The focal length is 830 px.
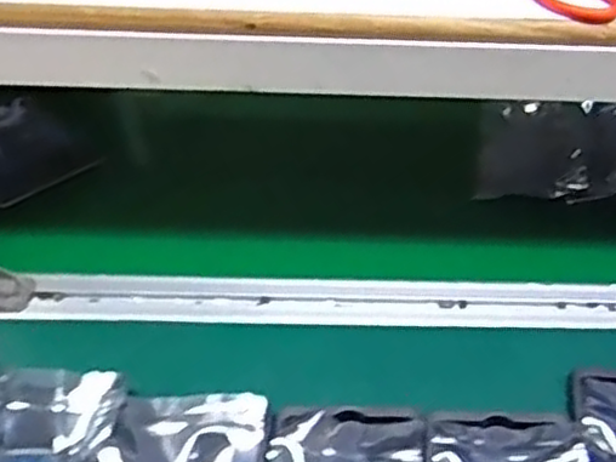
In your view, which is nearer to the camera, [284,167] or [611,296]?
[611,296]

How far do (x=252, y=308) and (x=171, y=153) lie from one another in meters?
0.20

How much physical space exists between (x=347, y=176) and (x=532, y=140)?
0.17 m

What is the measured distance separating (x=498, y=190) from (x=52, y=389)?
0.36 metres

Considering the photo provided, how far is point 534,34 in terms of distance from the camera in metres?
0.46

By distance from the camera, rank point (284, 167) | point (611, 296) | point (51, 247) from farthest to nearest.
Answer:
point (284, 167), point (51, 247), point (611, 296)

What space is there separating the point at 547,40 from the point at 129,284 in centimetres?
35.5

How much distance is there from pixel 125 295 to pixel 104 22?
8.81 inches

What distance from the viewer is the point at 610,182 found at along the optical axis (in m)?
0.67

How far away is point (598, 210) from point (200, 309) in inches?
12.70

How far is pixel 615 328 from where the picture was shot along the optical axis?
57.8 cm

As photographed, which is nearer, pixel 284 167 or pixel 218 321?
pixel 218 321

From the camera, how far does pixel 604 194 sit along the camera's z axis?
65.8 centimetres

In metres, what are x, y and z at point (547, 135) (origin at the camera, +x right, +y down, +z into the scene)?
(0.212, -0.085, 0.707)

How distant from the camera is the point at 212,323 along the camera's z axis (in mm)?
617

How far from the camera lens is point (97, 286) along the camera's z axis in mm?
639

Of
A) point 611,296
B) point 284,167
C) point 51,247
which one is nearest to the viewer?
point 611,296

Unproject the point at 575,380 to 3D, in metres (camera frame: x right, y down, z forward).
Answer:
(0.174, 0.098, 0.527)

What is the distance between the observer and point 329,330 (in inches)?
23.96

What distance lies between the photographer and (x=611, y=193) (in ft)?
2.15

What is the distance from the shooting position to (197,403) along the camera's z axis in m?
0.54

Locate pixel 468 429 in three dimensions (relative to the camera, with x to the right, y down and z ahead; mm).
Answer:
(102, 126, 523)
